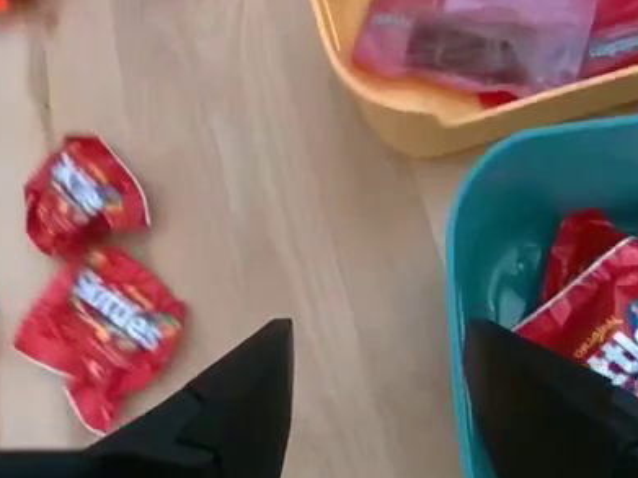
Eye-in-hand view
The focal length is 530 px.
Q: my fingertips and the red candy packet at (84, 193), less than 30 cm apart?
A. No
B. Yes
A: B
